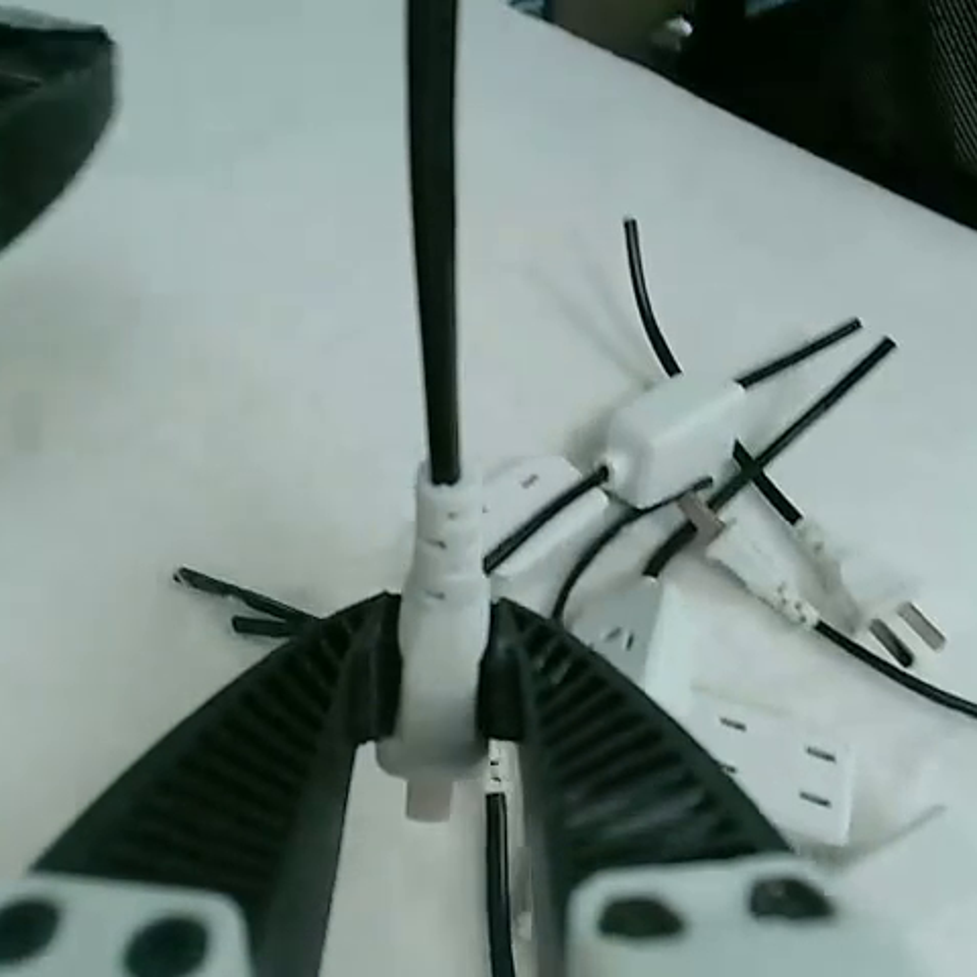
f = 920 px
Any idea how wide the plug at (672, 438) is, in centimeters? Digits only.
3.2
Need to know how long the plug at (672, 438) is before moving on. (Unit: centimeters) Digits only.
5.1
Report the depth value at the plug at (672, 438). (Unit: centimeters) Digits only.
28.4
